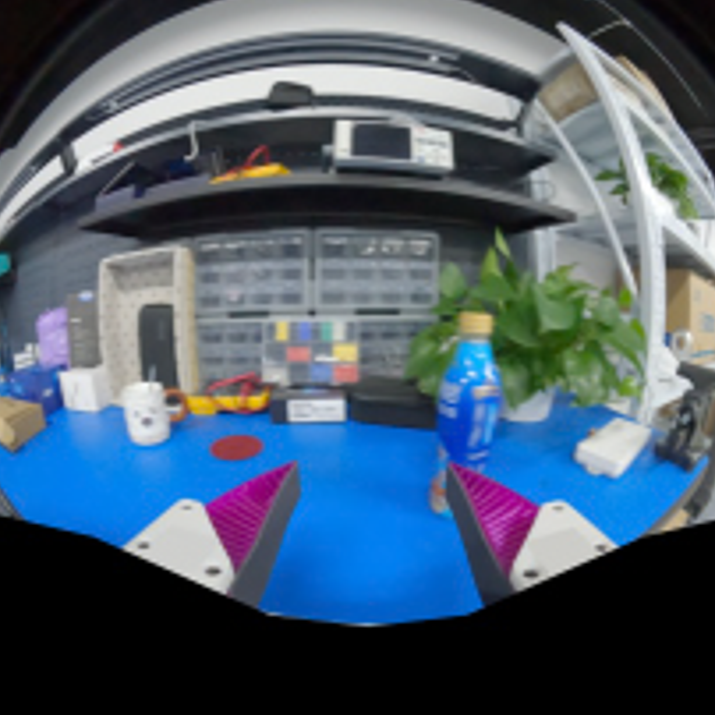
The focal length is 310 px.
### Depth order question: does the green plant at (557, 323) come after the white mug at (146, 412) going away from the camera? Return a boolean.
False

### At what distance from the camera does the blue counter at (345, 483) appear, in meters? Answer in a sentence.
The range from the camera to the blue counter at (345, 483) is 0.378 m.

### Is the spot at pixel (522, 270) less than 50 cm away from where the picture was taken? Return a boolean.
False

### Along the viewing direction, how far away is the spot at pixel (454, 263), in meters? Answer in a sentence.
The range from the camera to the spot at pixel (454, 263) is 0.792 m.

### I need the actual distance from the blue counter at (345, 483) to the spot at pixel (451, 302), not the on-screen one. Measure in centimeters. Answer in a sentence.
The distance separating the blue counter at (345, 483) and the spot at pixel (451, 302) is roughly 33.8 cm.

